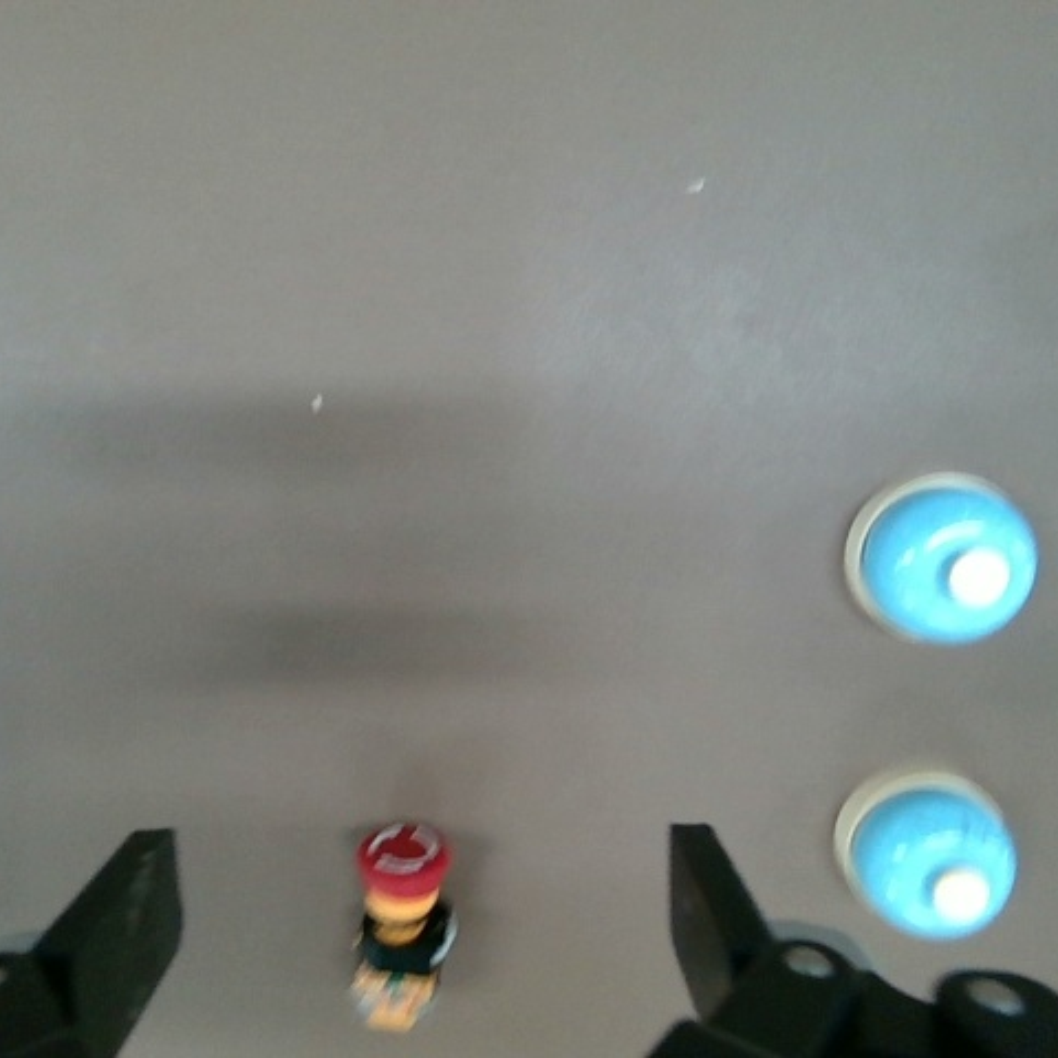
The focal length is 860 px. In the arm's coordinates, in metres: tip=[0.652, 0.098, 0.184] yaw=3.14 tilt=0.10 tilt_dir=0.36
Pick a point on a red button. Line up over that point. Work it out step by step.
Red button: pixel (402, 860)
Going straight down, the gripper lands at: (489, 608)
Gap right in the image ≈ -0.035 m
Gap up in the image ≈ -0.100 m
Image right, in the arm's axes = (cos(yaw), sin(yaw)) = (cos(3.14), sin(3.14)) = (-1.000, 0.002)
Image up, in the arm's axes = (-sin(yaw), cos(yaw)) = (-0.002, -1.000)
Move = gap right × image right + gap up × image up = -0.035 × (-1.000, 0.002) + (-0.100) × (-0.002, -1.000) = (0.035, 0.100) m
Target = tip + move = (0.652, 0.098) + (0.035, 0.100) = (0.687, 0.198) m
Length of the move = √(0.035² + 0.100²) = 0.106 m
Already lined up (within 0.02 m)? 0.106 ≥ 0.02, so no
